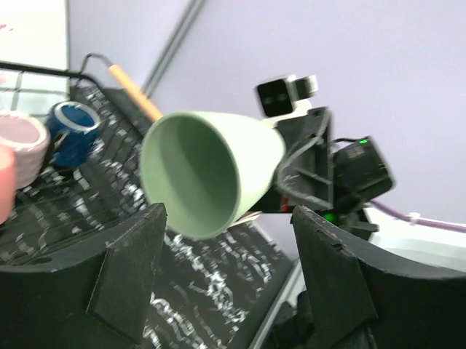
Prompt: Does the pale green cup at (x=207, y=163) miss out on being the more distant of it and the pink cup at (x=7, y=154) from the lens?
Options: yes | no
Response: yes

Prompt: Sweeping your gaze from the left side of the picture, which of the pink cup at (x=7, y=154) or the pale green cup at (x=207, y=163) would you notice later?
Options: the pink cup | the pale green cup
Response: the pale green cup

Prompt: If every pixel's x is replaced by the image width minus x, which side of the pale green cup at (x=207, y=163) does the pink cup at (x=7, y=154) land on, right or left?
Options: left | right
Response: right

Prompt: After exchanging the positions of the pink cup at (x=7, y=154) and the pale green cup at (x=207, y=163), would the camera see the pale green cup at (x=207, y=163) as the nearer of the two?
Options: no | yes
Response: no

